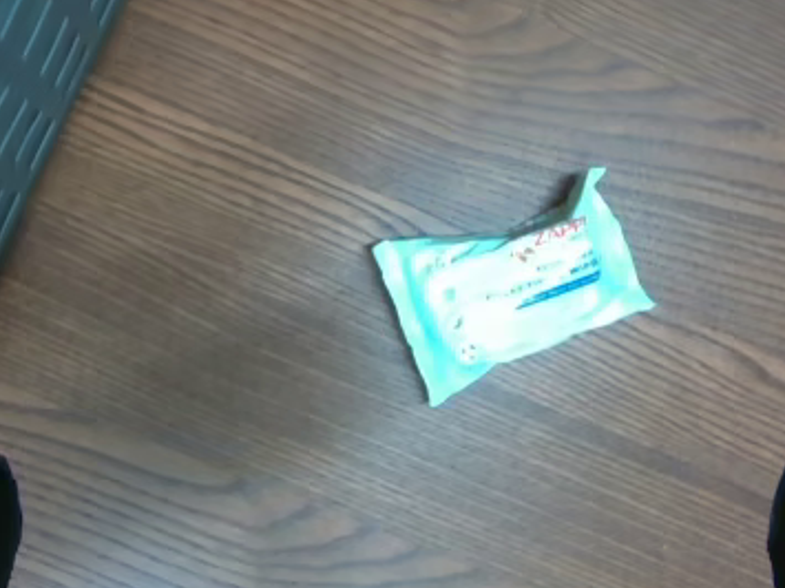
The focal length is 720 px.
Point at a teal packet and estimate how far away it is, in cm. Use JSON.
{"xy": [496, 295], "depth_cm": 35.0}
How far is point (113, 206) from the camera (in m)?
0.364
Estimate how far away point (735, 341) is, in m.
0.392
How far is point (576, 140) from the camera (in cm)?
38.8
